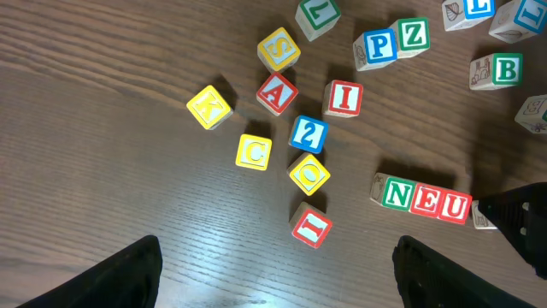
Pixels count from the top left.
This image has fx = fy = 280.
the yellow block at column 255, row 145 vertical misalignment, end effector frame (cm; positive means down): 3.4
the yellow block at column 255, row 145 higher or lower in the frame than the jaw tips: higher
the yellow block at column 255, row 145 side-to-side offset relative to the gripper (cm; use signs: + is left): 1.8
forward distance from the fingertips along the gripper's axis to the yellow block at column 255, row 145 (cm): 16.4
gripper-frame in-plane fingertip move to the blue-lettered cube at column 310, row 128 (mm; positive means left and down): -33, 21
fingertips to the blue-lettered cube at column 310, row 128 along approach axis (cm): 17.3
